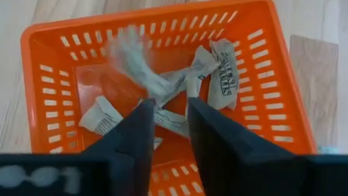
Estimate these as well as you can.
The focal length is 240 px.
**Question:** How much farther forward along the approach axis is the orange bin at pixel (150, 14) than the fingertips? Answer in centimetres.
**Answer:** approx. 4.5 centimetres

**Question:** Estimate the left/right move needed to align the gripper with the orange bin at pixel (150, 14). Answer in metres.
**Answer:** left: 0.011 metres

